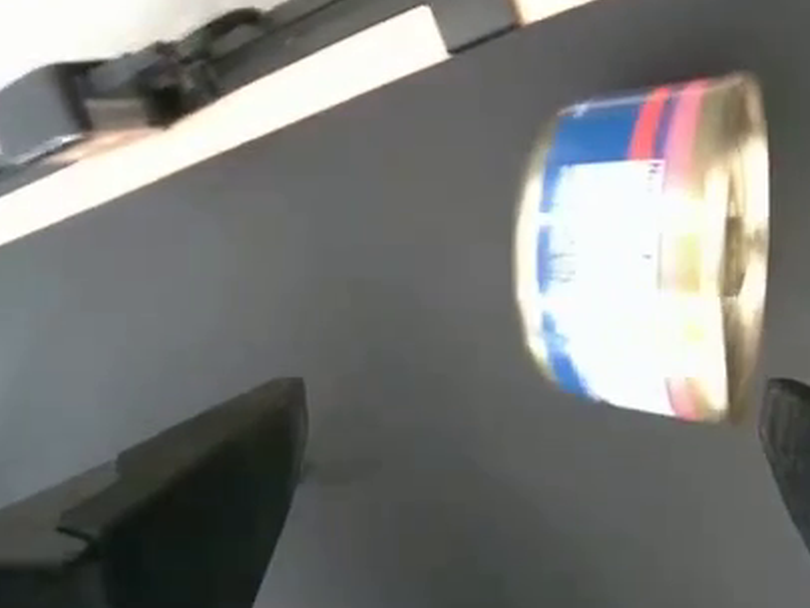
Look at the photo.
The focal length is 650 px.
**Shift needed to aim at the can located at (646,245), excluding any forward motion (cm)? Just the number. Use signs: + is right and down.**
2.4, -1.9

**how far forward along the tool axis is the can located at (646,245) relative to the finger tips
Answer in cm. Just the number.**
3.4

